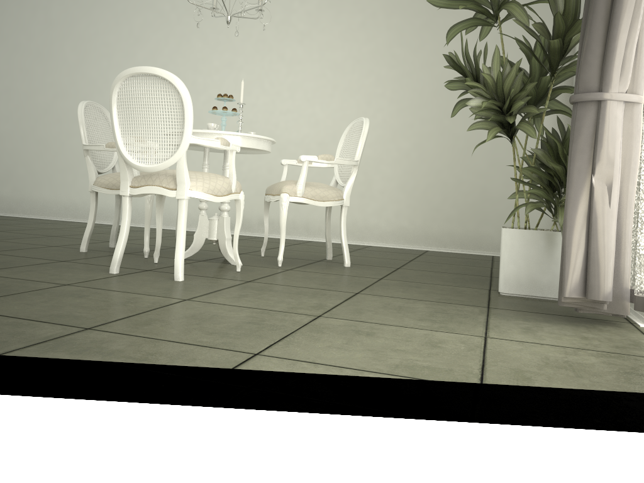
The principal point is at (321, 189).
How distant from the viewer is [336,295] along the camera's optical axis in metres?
2.64

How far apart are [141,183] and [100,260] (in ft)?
2.64

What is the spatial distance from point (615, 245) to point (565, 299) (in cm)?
29

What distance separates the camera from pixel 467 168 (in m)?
5.47

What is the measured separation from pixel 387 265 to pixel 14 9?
20.5 ft

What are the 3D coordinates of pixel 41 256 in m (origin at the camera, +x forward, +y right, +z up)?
(3.44, -1.74, -0.42)

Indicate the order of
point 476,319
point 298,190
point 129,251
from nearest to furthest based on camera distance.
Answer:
point 476,319 < point 298,190 < point 129,251

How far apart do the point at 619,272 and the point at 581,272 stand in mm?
167

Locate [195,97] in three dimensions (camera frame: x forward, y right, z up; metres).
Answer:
(6.42, -1.46, 1.05)

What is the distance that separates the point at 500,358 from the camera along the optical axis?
5.55 feet

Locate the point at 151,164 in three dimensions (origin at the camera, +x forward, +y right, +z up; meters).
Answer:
(2.85, -0.87, 0.13)

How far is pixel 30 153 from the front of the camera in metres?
7.11

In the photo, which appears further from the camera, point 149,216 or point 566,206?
point 149,216

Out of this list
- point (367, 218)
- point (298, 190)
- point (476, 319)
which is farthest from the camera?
point (367, 218)

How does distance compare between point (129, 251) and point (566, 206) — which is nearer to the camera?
point (566, 206)

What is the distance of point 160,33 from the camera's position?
659 centimetres

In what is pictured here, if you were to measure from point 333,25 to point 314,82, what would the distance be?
0.63 m

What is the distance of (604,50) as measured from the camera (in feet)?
7.04

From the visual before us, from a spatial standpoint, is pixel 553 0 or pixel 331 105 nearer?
pixel 553 0

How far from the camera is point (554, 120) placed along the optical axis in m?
5.25

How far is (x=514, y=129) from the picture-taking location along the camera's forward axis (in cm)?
289

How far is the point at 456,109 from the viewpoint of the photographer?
10.6ft

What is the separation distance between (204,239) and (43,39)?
497cm
